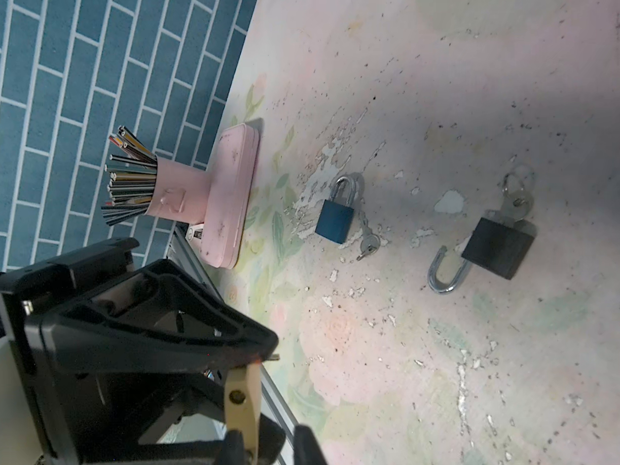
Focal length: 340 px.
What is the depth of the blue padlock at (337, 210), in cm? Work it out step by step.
Actual size ≈ 6.4 cm
Edges: (328, 239), (348, 176)
Size in pixels = √((348 - 328)² + (239 - 176)²) = 66 px
Depth = focal length · actual size / size in pixels = 340 · 6.4 / 66 = 33.0 cm
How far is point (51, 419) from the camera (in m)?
0.138
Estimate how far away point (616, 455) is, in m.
0.172
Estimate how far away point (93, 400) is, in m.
0.143
